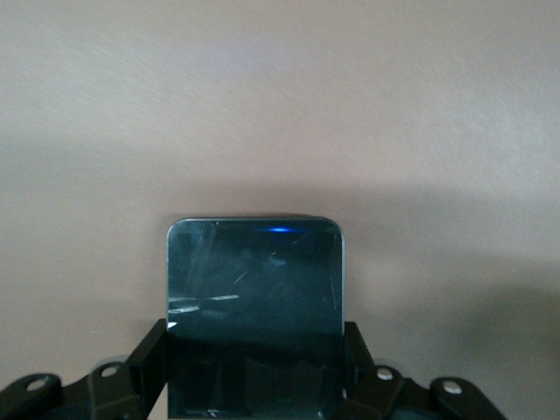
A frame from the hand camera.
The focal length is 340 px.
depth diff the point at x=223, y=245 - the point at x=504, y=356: -3 cm
